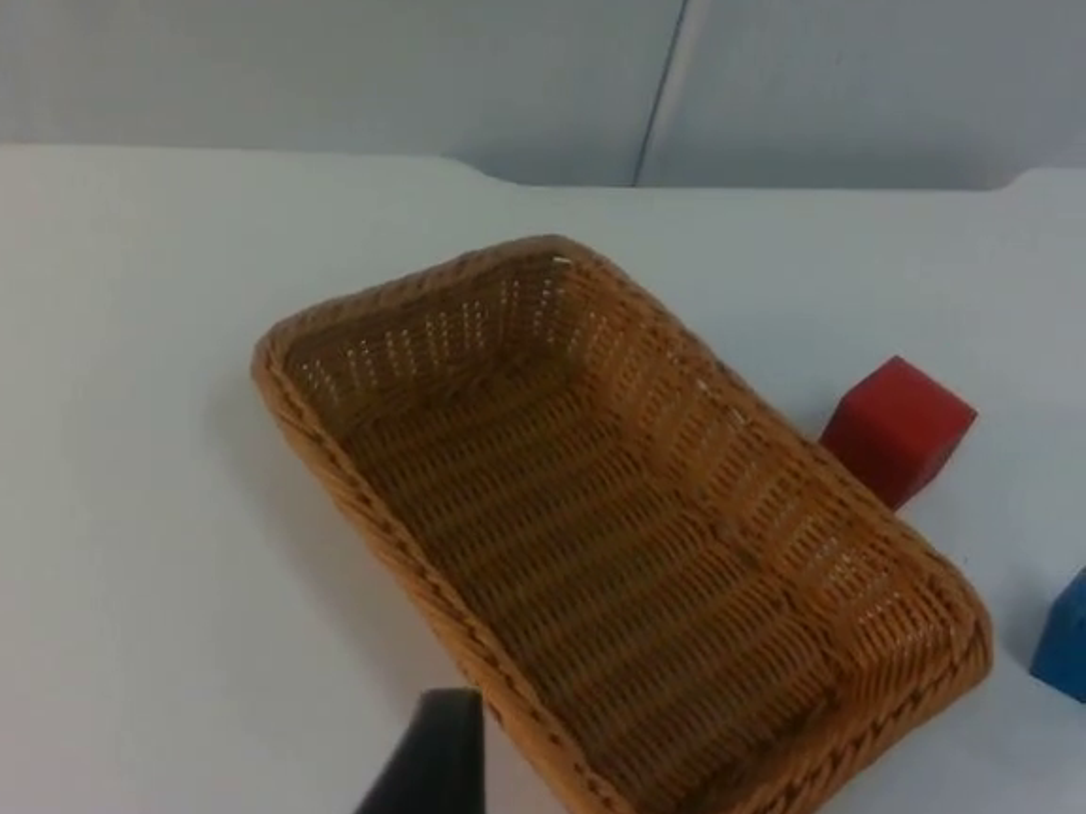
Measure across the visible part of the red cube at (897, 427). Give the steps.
True size ≈ 5.5 cm
Endpoints: (853, 388), (940, 466)
Size in the image = √((940 − 853)² + (466 − 388)²) = 117 px
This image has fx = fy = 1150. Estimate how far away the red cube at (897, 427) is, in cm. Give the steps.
Distance = focal length × true size ÷ size in the image = 1150 × 5.5 ÷ 117 = 54.1 cm
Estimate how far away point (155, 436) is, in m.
0.541
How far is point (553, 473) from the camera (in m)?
0.550
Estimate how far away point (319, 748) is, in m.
0.449
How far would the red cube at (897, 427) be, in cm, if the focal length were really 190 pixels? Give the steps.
Distance = focal length × true size ÷ size in the image = 190 × 5.5 ÷ 117 = 8.9 cm
